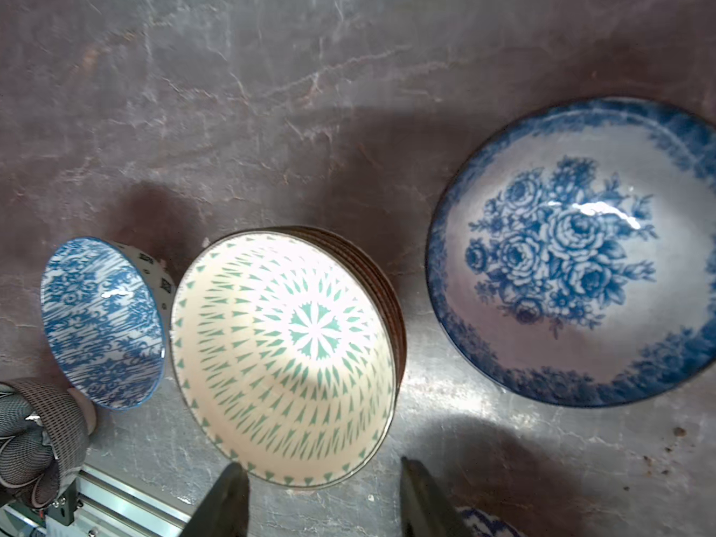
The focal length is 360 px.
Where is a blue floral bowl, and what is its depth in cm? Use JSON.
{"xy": [600, 251], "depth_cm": 18.3}
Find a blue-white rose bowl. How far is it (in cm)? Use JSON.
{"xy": [108, 289], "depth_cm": 30.0}
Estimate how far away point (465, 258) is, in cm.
19.5
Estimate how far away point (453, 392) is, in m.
0.232
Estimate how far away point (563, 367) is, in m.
0.173
